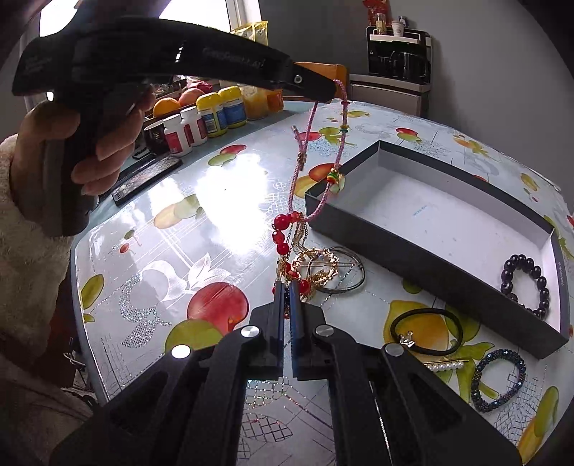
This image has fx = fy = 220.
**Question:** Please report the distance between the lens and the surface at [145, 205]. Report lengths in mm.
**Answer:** 300 mm.

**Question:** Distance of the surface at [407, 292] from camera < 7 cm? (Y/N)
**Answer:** N.

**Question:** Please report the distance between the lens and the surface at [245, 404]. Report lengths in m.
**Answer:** 0.110 m.

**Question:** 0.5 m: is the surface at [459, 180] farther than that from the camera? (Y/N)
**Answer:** N.

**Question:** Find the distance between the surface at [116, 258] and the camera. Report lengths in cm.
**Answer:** 22.0 cm.

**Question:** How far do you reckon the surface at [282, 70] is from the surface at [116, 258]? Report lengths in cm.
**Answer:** 27.6 cm.

